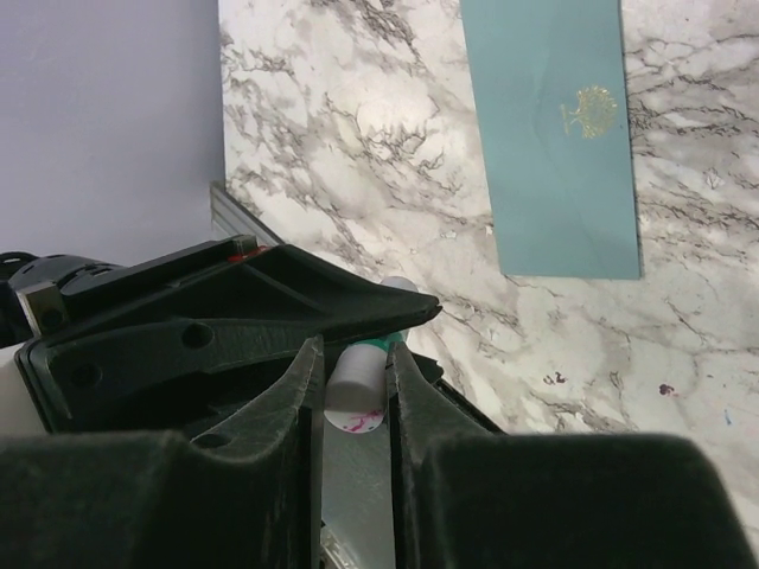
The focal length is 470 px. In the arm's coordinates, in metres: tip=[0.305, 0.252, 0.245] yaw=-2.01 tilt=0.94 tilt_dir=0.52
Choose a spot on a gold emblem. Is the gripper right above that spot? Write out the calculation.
Gold emblem: pixel (597, 106)
Where the gripper would land: (364, 348)
Gap right in the image ≈ -0.043 m (as if seen from straight overhead; perspective puts the point's pixel right of the landing spot)
Gap up in the image ≈ 0.068 m
Image right, in the arm's axes = (cos(yaw), sin(yaw)) = (cos(-2.01), sin(-2.01)) = (-0.425, -0.905)
Image up, in the arm's axes = (-sin(yaw), cos(yaw)) = (0.905, -0.425)
Move = gap right × image right + gap up × image up = -0.043 × (-0.425, -0.905) + 0.068 × (0.905, -0.425) = (0.080, 0.010) m
New position = tip + move = (0.305, 0.252) + (0.080, 0.010) = (0.385, 0.262) m
Distance to move = √(0.080² + 0.010²) = 0.081 m
Lined up (within 0.02 m)? 0.081 ≥ 0.02, so no
